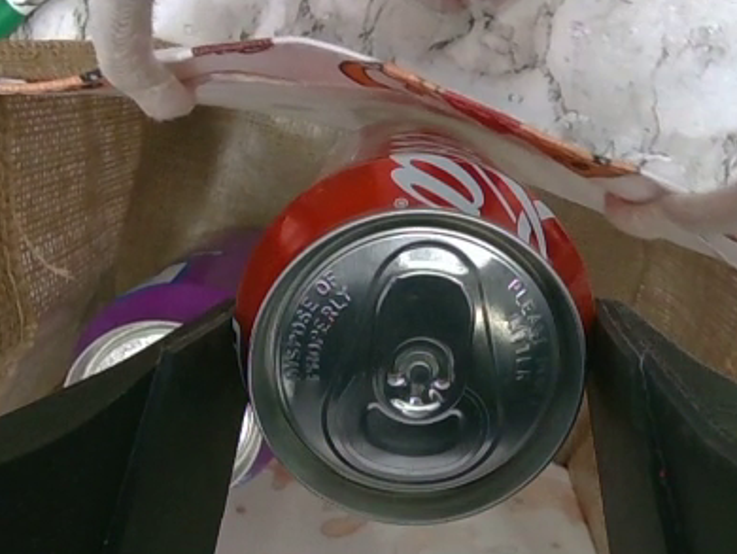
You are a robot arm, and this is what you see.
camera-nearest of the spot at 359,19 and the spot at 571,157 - The spot at 571,157.
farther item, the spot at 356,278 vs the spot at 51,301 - The spot at 51,301.
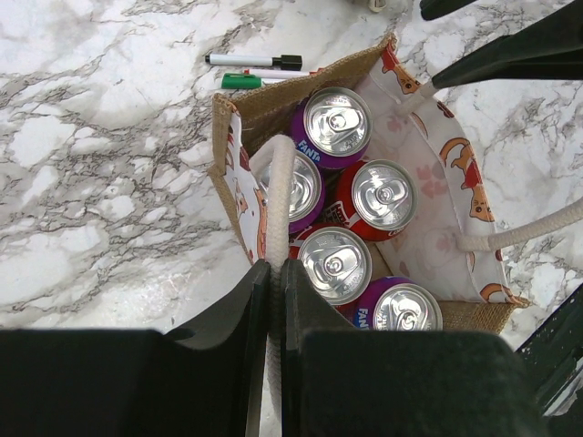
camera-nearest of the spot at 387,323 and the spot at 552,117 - The spot at 387,323.
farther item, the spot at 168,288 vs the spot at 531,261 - The spot at 531,261.
